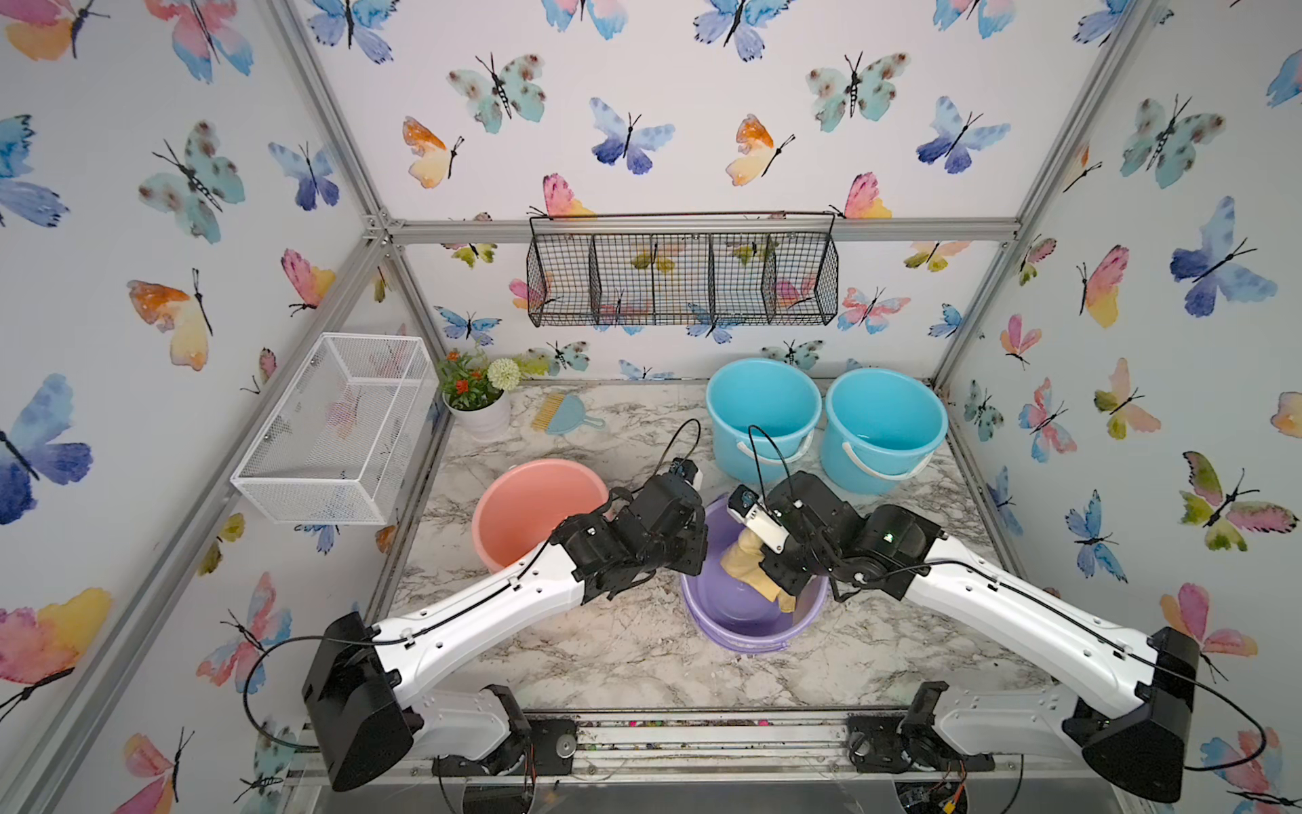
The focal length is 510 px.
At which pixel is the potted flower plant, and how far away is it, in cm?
(477, 393), 102.1 cm
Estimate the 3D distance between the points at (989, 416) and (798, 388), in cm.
45.5
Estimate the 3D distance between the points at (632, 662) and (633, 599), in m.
0.103
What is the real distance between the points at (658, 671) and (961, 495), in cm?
69.5
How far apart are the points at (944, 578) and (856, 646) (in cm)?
44.7
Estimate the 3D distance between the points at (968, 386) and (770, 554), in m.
0.800
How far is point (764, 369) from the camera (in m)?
1.007
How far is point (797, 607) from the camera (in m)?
0.783
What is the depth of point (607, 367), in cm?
125.3
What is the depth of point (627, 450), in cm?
112.0
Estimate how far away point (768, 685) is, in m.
0.814
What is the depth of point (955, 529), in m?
0.988
